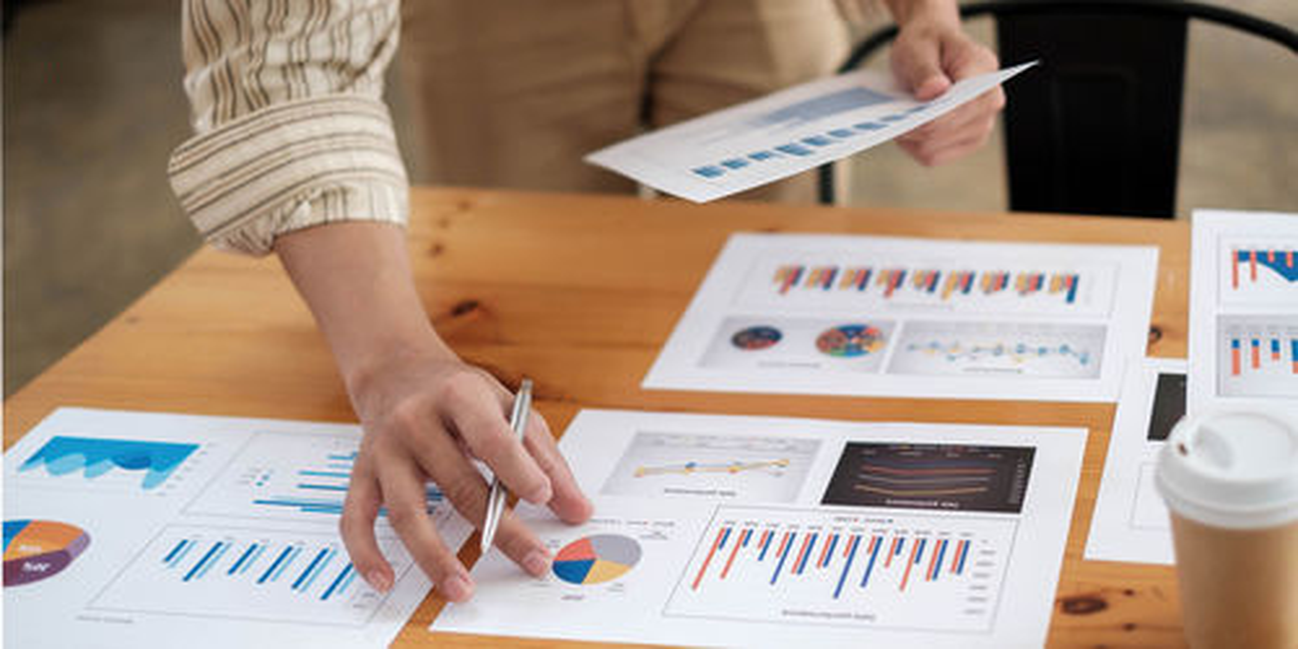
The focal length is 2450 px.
**The white paper document at pixel (915, 318) length? I need it in centimetres. Leave out the unit.**
28

